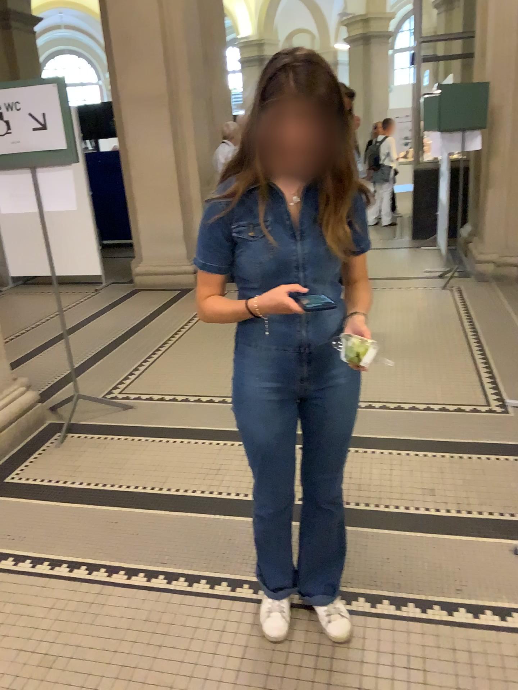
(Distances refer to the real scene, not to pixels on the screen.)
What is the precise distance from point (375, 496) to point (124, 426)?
58.7 inches

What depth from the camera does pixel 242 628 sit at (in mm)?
1830

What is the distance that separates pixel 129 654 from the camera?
5.78 feet

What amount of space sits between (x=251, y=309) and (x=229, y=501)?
1293 millimetres

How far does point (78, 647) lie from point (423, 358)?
9.09 ft

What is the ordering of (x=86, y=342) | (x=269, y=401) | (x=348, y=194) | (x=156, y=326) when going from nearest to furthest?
1. (x=348, y=194)
2. (x=269, y=401)
3. (x=86, y=342)
4. (x=156, y=326)

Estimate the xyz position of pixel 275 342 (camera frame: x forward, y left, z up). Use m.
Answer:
(1.47, -0.04, 0.00)

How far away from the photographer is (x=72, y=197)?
2961 mm

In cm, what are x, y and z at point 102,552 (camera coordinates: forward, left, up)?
(223, 61, -81)

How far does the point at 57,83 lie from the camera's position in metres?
2.78

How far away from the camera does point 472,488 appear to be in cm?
245

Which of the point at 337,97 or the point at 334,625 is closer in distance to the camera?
the point at 337,97

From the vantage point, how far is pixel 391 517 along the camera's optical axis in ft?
7.56

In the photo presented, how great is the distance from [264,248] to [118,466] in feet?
5.90

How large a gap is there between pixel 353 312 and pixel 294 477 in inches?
22.1

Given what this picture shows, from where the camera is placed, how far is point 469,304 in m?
4.86

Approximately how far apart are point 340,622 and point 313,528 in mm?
314

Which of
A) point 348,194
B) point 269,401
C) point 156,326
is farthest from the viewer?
point 156,326

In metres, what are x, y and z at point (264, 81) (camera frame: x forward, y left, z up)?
(1.26, -0.01, 0.58)

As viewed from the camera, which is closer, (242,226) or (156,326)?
(242,226)

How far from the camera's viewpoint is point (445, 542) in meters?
2.15

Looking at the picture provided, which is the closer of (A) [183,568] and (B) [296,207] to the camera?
(B) [296,207]

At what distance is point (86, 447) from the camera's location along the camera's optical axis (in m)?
3.02
